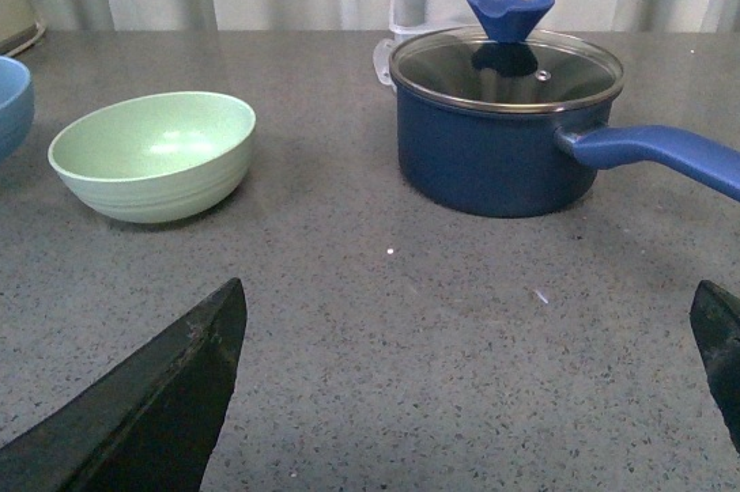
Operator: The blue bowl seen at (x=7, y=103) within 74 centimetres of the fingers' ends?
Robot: yes
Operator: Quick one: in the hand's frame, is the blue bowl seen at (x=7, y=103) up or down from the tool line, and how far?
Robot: down by 7.0 centimetres
